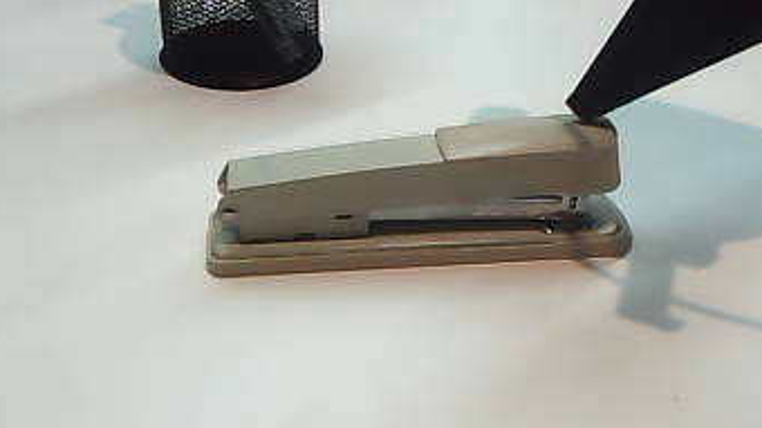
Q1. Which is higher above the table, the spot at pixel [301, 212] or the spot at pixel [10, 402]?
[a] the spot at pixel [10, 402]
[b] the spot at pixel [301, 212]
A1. b

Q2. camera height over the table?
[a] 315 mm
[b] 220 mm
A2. b

